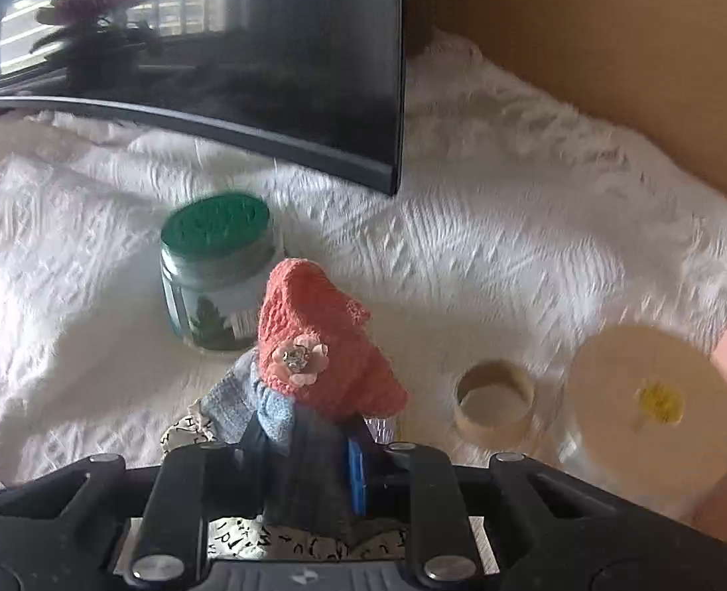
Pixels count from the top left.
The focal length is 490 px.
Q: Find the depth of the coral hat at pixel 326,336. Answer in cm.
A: 11.3
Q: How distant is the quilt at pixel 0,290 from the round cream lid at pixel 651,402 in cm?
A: 41.6
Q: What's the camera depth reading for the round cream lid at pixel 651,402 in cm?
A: 13.9
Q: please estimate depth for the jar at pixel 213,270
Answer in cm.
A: 24.9
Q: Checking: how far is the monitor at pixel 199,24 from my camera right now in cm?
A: 28.3
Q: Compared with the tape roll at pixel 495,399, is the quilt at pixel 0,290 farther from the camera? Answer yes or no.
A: yes
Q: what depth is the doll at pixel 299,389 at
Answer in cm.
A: 10.9
